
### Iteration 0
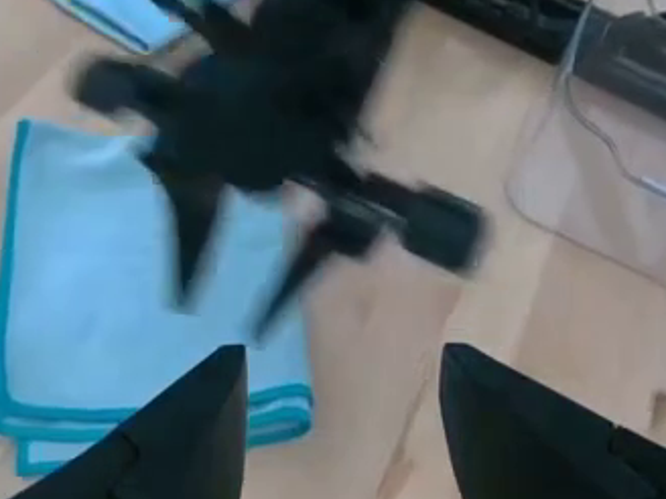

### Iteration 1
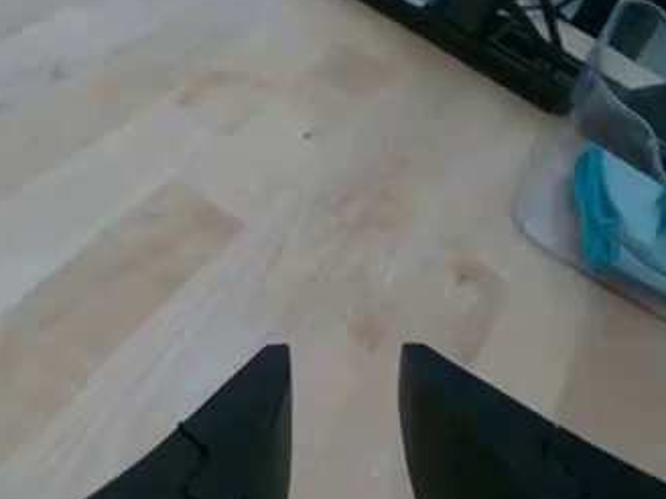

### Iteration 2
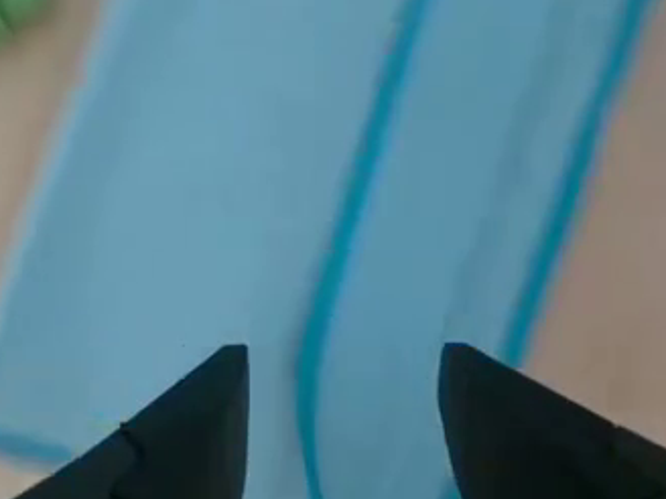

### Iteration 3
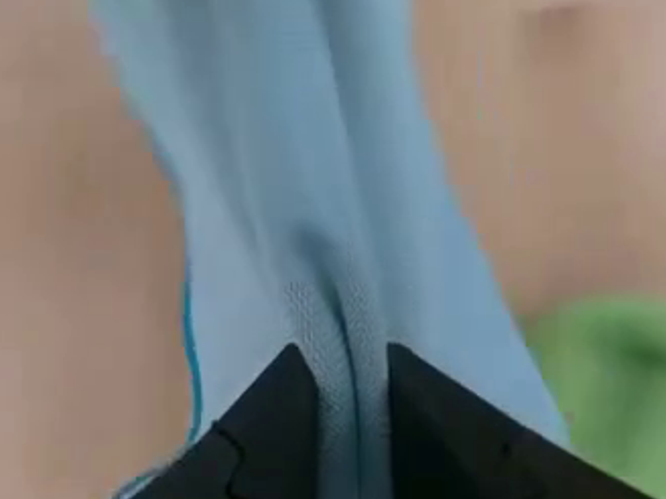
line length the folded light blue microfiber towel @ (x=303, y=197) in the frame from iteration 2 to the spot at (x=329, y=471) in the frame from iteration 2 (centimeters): 9.8
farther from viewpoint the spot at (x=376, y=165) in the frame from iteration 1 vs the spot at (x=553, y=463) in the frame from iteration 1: spot at (x=376, y=165) in the frame from iteration 1
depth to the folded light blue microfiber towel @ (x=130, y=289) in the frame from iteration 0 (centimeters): 39.2
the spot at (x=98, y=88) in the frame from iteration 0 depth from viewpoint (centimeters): 26.3
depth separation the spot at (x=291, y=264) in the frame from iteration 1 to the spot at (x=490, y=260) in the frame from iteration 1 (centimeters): 5.8
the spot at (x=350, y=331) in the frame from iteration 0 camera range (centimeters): 41.2
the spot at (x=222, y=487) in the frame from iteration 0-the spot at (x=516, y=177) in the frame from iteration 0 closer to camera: spot at (x=222, y=487) in the frame from iteration 0
